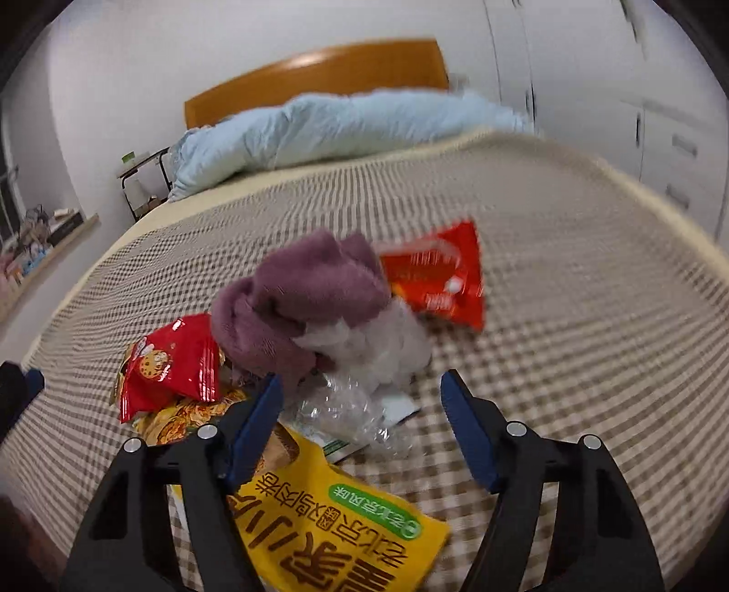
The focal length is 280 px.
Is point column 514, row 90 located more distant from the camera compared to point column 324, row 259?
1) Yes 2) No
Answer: 1) Yes
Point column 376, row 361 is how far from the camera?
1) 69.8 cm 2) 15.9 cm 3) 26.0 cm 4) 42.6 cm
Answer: 2) 15.9 cm
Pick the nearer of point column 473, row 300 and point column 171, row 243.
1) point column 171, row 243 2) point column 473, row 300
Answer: 2) point column 473, row 300
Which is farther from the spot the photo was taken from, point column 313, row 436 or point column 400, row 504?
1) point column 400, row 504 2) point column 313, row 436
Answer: 2) point column 313, row 436
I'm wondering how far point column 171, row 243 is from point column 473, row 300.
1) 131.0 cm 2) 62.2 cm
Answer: 2) 62.2 cm
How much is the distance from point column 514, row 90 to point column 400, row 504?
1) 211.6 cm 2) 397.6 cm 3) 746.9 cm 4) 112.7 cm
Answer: 1) 211.6 cm
